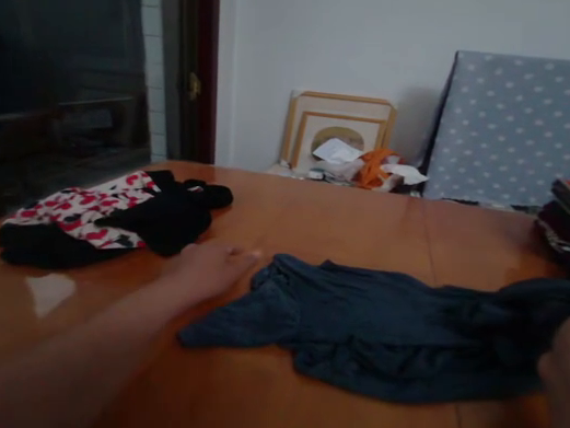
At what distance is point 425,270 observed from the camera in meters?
0.574

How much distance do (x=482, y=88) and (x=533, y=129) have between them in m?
0.272

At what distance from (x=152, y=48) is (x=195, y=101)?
1.079 ft

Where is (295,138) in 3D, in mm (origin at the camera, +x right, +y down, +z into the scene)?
(52, -488, 1621)

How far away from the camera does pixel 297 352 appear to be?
0.415 m

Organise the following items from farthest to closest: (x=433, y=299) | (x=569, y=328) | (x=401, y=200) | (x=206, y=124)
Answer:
(x=206, y=124)
(x=401, y=200)
(x=433, y=299)
(x=569, y=328)

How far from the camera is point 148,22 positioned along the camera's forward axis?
125.7 cm

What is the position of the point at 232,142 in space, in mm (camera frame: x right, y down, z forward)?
(-270, -498, 1775)

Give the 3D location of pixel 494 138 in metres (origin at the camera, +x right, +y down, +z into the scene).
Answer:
(0.794, -0.379, 1.216)

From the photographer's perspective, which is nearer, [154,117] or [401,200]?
[401,200]

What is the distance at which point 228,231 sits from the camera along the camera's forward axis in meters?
0.665

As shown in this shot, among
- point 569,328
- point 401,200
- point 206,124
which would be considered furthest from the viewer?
point 206,124

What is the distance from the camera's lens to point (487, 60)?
1037 millimetres

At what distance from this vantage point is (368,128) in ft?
4.956

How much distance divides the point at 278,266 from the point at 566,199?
540mm

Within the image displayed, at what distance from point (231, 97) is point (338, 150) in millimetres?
657

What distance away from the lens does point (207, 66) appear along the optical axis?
128.2cm

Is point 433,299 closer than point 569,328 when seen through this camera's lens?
No

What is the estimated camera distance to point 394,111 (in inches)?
55.53

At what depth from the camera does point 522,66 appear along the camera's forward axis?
39.87 inches

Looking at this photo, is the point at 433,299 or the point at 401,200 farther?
the point at 401,200

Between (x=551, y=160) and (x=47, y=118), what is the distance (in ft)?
6.911

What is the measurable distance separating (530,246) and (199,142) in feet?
4.258
